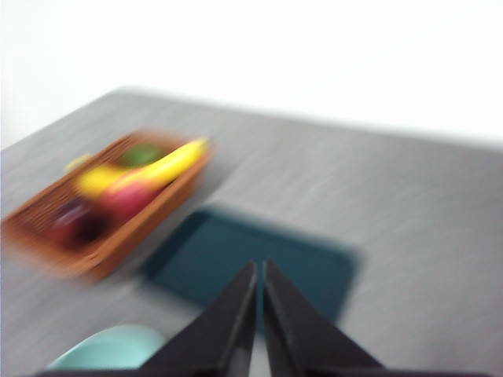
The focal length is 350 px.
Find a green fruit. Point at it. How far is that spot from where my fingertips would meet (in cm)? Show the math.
Where the fingertips would meet: at (260, 272), depth ~ 12.3 cm
Green fruit: at (142, 155), depth ~ 60.7 cm
Ahead = object depth - fingertip depth = 60.7 - 12.3 = 48.4 cm
Right of the fingertips ~ -19.8 cm
Down from the fingertips ~ -8.5 cm
Total distance = sqrt(ahead**2 + right**2 + down**2) = sqrt(48.4**2 + (-19.8)**2 + (-8.5)**2) = 53.0 cm
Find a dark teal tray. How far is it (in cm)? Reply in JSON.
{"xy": [198, 259], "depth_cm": 48.9}
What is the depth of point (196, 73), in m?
0.872
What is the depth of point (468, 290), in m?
0.425
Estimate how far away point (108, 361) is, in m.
0.364
